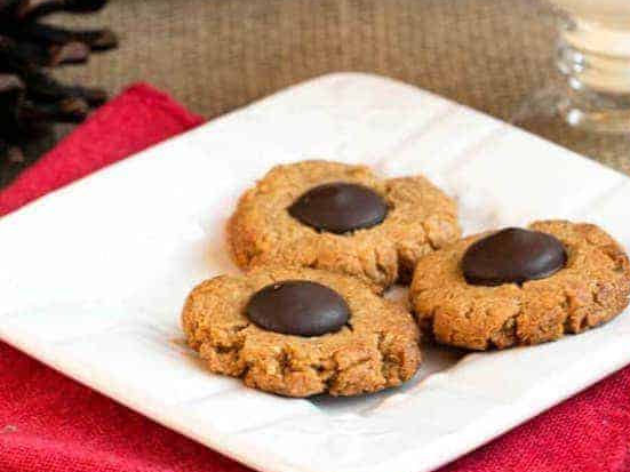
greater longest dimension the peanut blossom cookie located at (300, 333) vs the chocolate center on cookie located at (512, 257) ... the peanut blossom cookie
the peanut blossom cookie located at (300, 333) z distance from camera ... 60.3 centimetres
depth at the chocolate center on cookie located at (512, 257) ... 62.2 centimetres
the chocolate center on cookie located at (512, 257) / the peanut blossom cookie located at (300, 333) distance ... 5.3 centimetres
